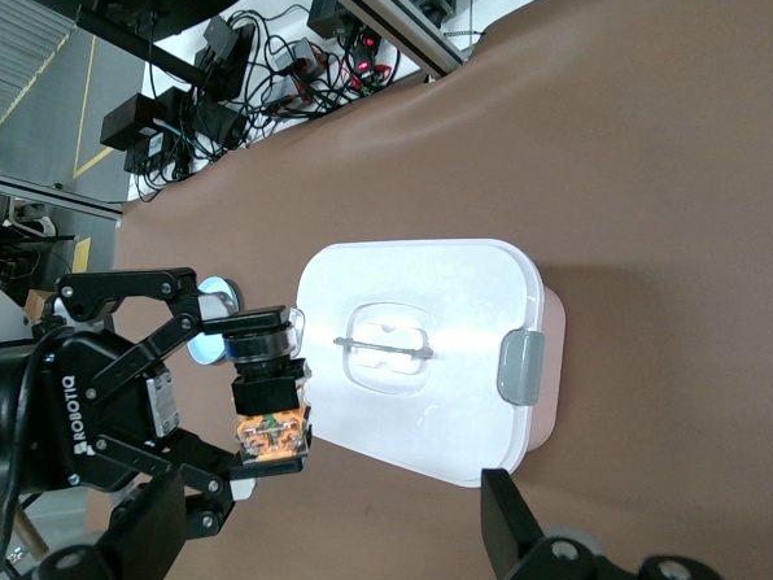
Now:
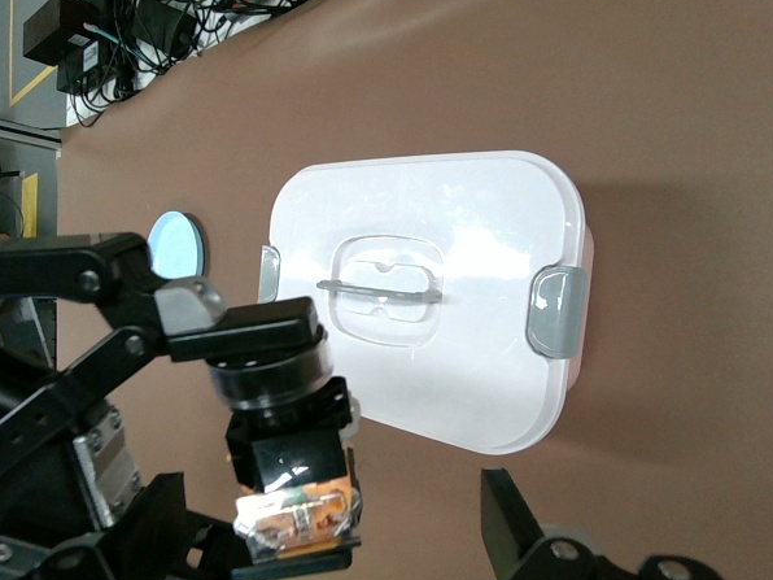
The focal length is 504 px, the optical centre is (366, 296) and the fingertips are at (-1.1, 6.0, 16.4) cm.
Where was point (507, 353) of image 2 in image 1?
[482, 400]
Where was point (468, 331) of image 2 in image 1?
[453, 382]
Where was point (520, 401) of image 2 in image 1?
[492, 441]
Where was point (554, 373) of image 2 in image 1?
[519, 417]
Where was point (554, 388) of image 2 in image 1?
[519, 430]
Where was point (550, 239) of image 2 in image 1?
[515, 309]
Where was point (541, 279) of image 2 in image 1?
[508, 340]
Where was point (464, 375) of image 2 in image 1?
[449, 419]
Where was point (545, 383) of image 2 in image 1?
[511, 426]
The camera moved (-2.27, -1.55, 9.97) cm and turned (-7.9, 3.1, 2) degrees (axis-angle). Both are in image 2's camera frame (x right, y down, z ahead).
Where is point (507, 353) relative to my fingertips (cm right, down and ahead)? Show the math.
Same point in image 1: (482, 400)
Lens distortion: small
With the camera's turn undone = (482, 400) rotated by (7.9, -3.1, -2) degrees = (454, 325)
Disparity in x = 454 − 507 = -53 px
Pixels from centre = 454 − 366 = 88 px
Depth = (focal length × move right − pixels from centre × move ahead) / disparity = (504 × (-2.27) − 88 × 9.97) / (-53) = (-1144.08 − 877.36) / (-53) = -2021.44 / (-53) = 38.1 cm
Right of the camera = (x − centre x) × depth / focal length = (507 − 366) × 38.1 / 504 = 10.7 cm
Down from the camera = (y − centre y) × depth / focal length = (353 − 296) × 38.1 / 504 = 4.3 cm
Offset = (right, down, depth) − fingertips = (10.7, 4.3, 38.1) − (-1.1, 6.0, 16.4) = (11.8, -1.7, 21.7) cm
Is that point where the fingertips would close? no
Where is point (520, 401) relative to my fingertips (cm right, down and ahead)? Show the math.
Same point in image 1: (492, 441)
Lens distortion: small
With the camera's turn undone = (492, 441) rotated by (7.9, -3.1, -2) degrees = (464, 363)
Disparity in x = 464 − 520 = -56 px
Pixels from centre = 464 − 366 = 98 px
Depth = (focal length × move right − pixels from centre × move ahead) / disparity = (504 × (-2.27) − 98 × 9.97) / (-56) = (-1144.08 − 977.06) / (-56) = -2121.14 / (-56) = 37.9 cm
Right of the camera = (x − centre x) × depth / focal length = (520 − 366) × 37.9 / 504 = 11.6 cm
Down from the camera = (y − centre y) × depth / focal length = (401 − 296) × 37.9 / 504 = 7.9 cm
Offset = (right, down, depth) − fingertips = (11.6, 7.9, 37.9) − (-1.1, 6.0, 16.4) = (12.7, 1.9, 21.5) cm
Is that point where the fingertips would close? no
